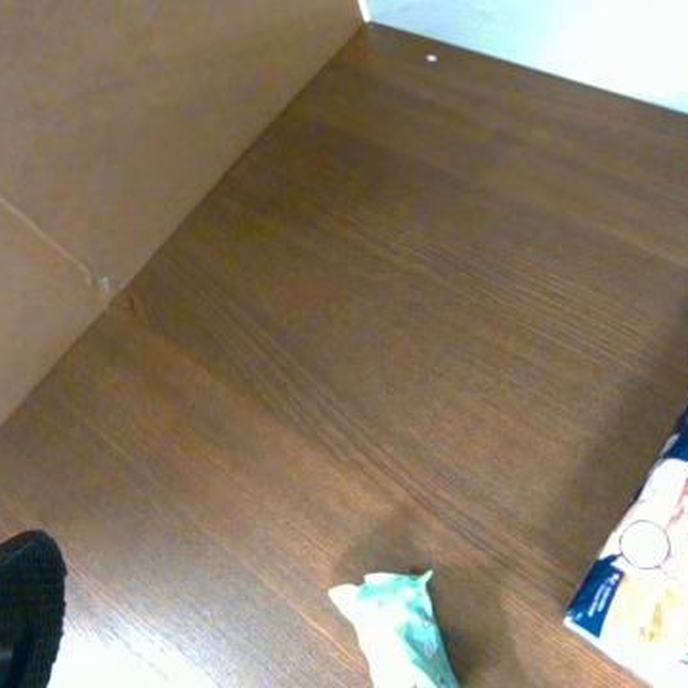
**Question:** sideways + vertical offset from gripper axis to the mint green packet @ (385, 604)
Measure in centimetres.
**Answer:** 1.5 centimetres to the left and 23.5 centimetres down

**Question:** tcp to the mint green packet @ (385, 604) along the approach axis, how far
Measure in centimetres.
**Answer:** 19.8 centimetres

